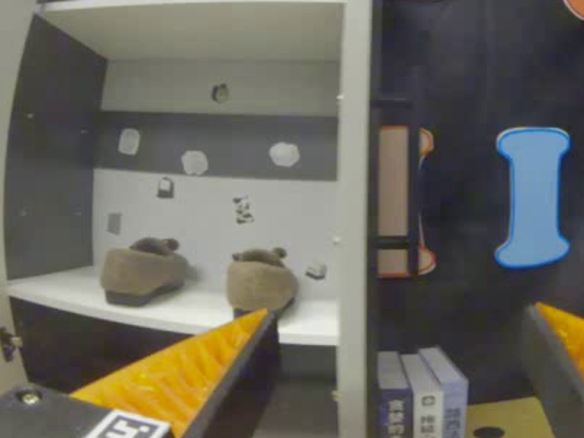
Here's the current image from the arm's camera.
Tell me: the spot at pixel x=263, y=269 or the spot at pixel x=186, y=237, which is nearer the camera? Reply in plain English.
Answer:
That would be the spot at pixel x=263, y=269.
how far between the spot at pixel x=186, y=237 and the spot at pixel x=555, y=292
No need to be exact. Reply in plain English.
Answer:
29 in
Say whether the spot at pixel x=174, y=357 is located less than 8.1 in from the camera that shot this.
Answer:
Yes
Find the distance between the spot at pixel x=583, y=60 and the camera. No need to be exact. Reply in plain English.
Answer:
About 30 in from the camera.
What's the depth of the spot at pixel x=444, y=435 in this frame? No need to be exact. Reply in plain English.
Answer:
22 in, roughly.
Estimate the distance from the camera to the spot at pixel x=507, y=385. No need to be exact. Reply in plain English.
Answer:
Its depth is about 35 in.
So how far away from us is the spot at pixel x=555, y=292 in this picture? No need to be exact. Reply in plain English.
Answer:
Looks like 33 in.
